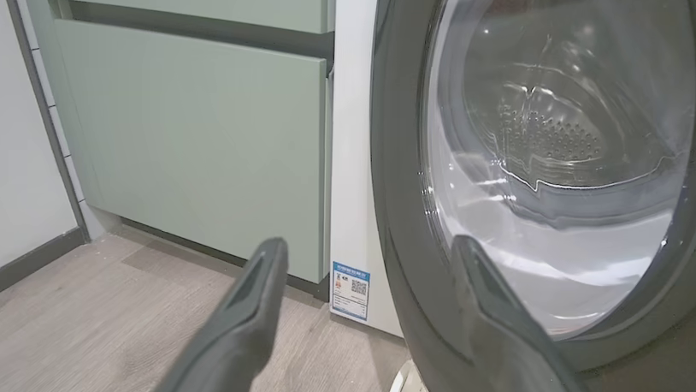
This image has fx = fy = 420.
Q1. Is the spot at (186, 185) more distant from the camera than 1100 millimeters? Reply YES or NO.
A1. NO.

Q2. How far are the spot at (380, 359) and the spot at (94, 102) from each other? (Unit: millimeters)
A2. 686

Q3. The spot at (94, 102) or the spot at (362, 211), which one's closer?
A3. spot at (362, 211)

